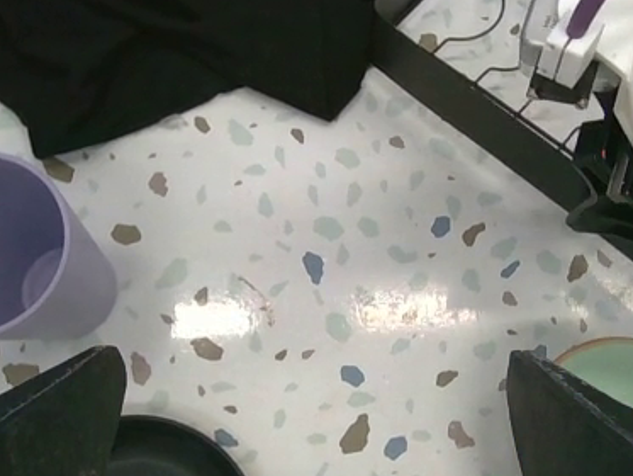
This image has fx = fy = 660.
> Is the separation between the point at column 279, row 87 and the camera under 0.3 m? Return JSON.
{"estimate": false}
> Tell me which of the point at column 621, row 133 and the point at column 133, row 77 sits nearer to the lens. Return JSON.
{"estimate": "point at column 621, row 133"}
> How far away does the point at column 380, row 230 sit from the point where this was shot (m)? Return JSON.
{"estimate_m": 0.439}
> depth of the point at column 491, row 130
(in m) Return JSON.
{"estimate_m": 0.411}
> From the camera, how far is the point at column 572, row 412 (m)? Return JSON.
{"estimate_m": 0.103}
